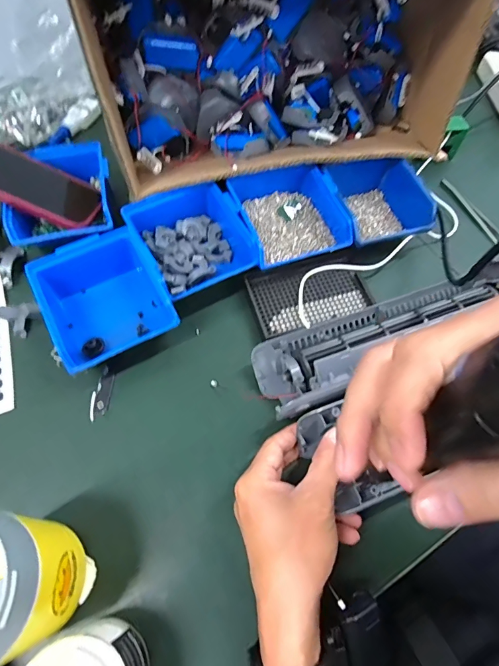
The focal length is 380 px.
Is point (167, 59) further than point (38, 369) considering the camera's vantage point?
Yes

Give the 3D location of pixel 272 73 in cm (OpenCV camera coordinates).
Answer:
(3.1, -34.3, 50.4)

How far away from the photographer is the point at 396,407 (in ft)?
0.490

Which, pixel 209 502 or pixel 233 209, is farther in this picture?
pixel 233 209

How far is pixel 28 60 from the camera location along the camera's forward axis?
1.865 ft

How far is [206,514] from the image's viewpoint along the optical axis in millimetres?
355

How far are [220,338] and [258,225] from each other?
6.35 inches

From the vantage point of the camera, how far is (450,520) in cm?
14.9

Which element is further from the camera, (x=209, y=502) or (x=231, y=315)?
(x=231, y=315)

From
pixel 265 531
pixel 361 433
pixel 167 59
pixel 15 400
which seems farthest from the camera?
pixel 167 59

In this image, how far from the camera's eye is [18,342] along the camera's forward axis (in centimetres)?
43.0

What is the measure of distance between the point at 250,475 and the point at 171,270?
0.258m

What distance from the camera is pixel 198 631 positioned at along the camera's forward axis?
0.314 meters

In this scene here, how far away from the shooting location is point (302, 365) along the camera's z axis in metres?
0.358

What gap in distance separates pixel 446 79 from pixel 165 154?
1.204 ft

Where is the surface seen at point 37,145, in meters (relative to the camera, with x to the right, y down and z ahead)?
(-0.324, -0.286, 0.581)

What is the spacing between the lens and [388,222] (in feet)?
1.680

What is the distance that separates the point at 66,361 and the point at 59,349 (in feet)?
0.044

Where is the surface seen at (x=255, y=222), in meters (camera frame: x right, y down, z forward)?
(0.007, -0.143, 0.491)

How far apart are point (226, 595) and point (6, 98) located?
2.387ft

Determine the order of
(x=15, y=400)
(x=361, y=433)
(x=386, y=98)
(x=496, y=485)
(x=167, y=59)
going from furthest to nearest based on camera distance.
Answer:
(x=386, y=98)
(x=167, y=59)
(x=15, y=400)
(x=361, y=433)
(x=496, y=485)

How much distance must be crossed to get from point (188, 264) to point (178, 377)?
5.74 inches

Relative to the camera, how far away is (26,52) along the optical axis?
1.844ft
